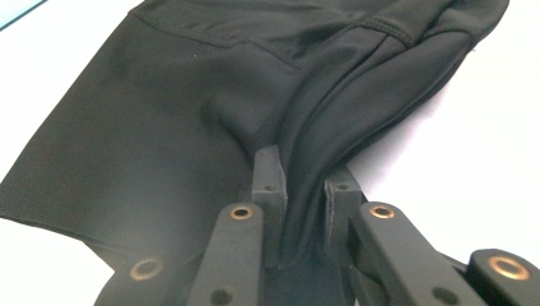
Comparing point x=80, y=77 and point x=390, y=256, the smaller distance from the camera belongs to point x=390, y=256.
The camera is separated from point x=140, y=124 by 6.9 in.
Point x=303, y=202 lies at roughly 3.5 in from the camera.
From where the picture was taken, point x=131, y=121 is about 7.0 in away.
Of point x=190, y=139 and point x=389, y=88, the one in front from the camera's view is point x=389, y=88.
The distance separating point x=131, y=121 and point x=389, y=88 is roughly 6.0 in.
